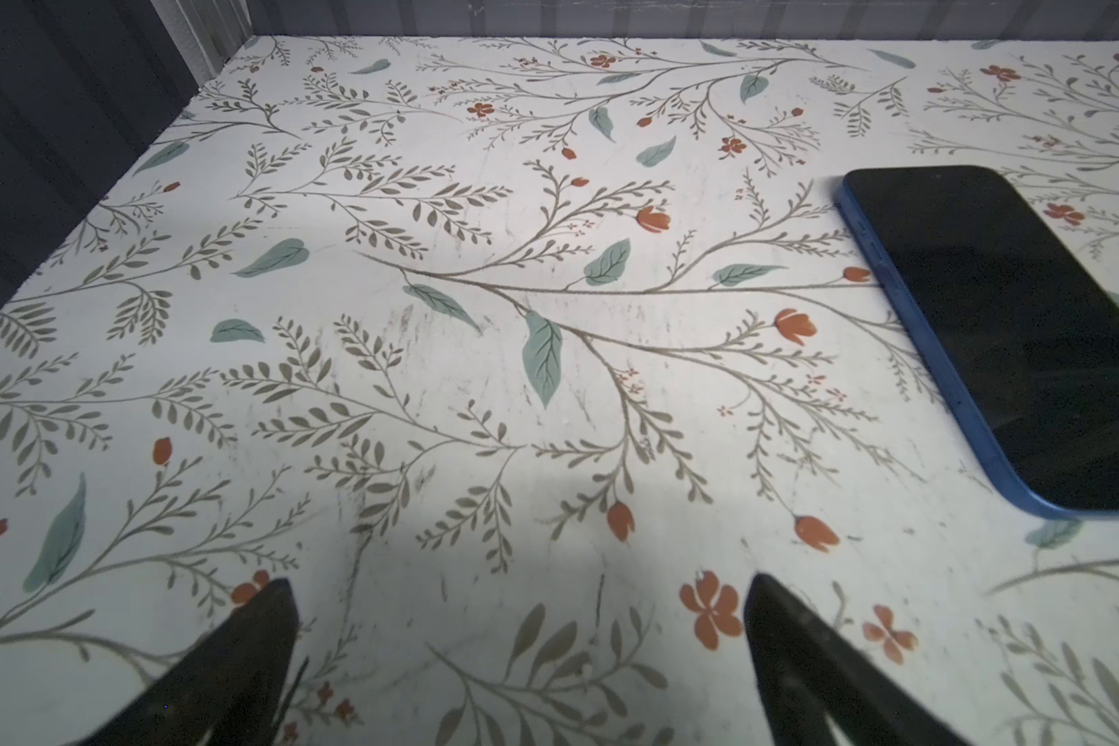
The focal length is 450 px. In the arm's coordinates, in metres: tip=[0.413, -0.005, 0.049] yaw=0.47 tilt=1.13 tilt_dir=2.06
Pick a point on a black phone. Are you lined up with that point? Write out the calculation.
Black phone: pixel (1043, 366)
Going straight down, the gripper lands at: (522, 627)
Offset right in the picture ≈ 0.180 m
Offset up in the picture ≈ 0.069 m
Picture right, in the arm's axes = (cos(yaw), sin(yaw)) = (cos(0.47), sin(0.47)) = (0.892, 0.453)
Picture up, in the arm's axes = (-sin(yaw), cos(yaw)) = (-0.453, 0.892)
Move = offset right * picture right + offset up * picture up = 0.180 * (0.892, 0.453) + 0.069 * (-0.453, 0.892) = (0.129, 0.143) m
New position = tip + move = (0.413, -0.005) + (0.129, 0.143) = (0.542, 0.138) m
Length of the move = sqrt(0.129^2 + 0.143^2) = 0.193 m
Lined up (within 0.02 m)? 0.193 >= 0.02, so no
